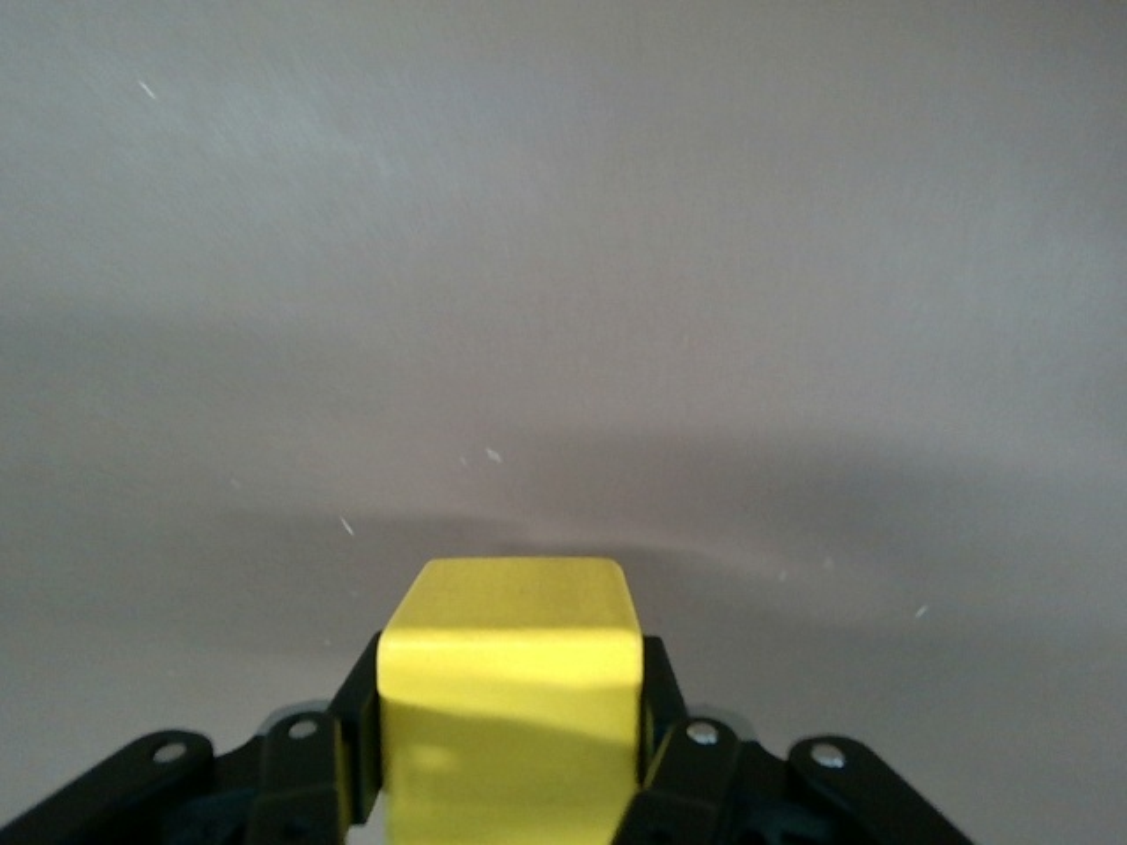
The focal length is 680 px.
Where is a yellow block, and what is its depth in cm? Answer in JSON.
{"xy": [511, 655], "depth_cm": 12.8}
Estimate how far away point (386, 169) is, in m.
0.201
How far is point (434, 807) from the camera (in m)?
0.129
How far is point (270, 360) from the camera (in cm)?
21.2
